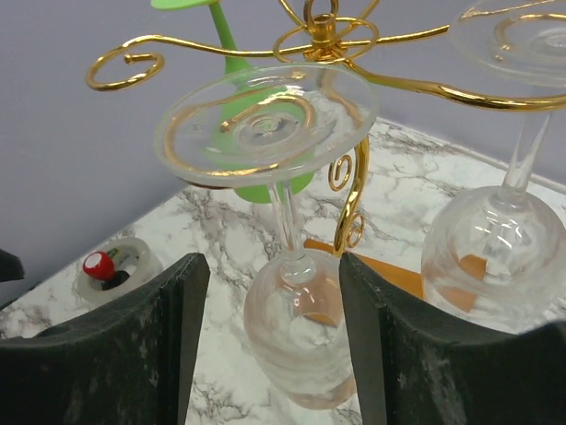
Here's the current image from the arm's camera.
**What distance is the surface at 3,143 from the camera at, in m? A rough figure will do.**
0.50 meters

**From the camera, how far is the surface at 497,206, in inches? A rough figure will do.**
7 inches

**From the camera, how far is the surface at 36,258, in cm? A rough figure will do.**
61 centimeters

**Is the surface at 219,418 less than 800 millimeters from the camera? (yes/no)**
yes

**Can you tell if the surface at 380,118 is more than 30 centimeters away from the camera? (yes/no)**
yes

